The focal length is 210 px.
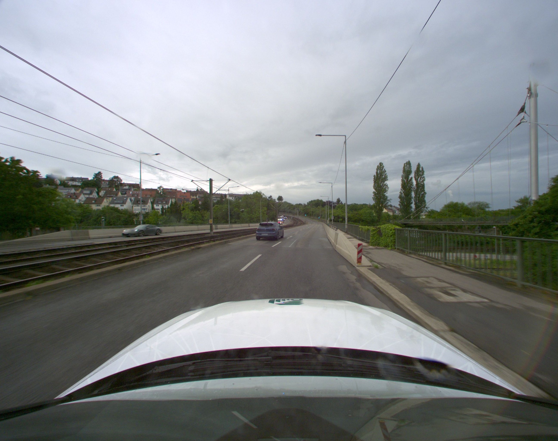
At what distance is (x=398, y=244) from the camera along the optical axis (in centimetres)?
959

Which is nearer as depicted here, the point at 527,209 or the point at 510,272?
the point at 510,272

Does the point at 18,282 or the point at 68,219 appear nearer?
the point at 18,282

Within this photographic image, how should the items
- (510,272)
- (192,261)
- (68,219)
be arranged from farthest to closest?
(68,219)
(192,261)
(510,272)

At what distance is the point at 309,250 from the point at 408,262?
4.63m

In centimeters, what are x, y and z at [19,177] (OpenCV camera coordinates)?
(-2206, -342, 1749)

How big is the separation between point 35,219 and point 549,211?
42.7 meters

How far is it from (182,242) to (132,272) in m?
8.88

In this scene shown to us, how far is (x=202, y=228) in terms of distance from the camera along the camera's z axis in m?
39.3

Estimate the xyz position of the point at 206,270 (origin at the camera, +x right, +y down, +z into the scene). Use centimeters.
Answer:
(-232, 153, 638)

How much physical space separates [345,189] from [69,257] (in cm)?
2144

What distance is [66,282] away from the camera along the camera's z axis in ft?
15.3

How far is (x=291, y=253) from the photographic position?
9.66m

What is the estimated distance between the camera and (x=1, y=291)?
4.46 meters

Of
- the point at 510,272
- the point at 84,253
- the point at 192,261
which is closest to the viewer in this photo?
the point at 510,272

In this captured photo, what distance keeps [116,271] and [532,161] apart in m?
76.9

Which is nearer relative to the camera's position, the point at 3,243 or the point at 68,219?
the point at 3,243

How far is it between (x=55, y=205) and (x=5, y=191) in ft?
11.2

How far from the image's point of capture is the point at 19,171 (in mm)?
17291

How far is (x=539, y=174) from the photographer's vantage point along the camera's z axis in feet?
157

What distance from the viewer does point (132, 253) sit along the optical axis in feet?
32.0

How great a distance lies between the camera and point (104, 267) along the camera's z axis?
22.4ft

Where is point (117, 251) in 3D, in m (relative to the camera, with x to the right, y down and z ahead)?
(-7.63, 1.49, 9.63)
